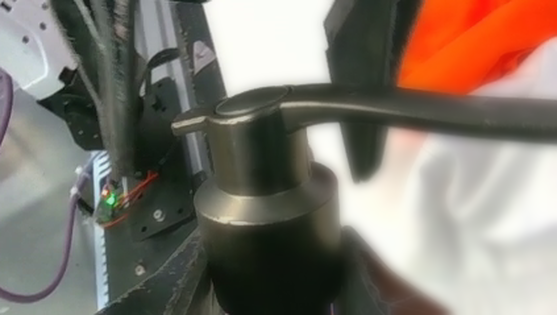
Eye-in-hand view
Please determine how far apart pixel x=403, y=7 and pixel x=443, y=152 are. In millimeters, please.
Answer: 166
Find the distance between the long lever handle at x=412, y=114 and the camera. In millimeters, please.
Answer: 103
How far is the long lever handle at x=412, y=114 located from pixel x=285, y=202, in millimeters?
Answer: 29
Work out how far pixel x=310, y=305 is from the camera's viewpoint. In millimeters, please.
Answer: 114
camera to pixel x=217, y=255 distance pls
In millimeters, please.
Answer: 113
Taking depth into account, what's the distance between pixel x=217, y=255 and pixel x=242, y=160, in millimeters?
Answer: 21
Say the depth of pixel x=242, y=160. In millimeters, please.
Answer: 107
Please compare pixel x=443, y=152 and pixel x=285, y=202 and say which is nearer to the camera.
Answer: pixel x=285, y=202
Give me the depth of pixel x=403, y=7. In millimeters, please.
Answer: 190
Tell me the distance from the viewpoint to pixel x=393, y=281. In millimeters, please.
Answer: 102
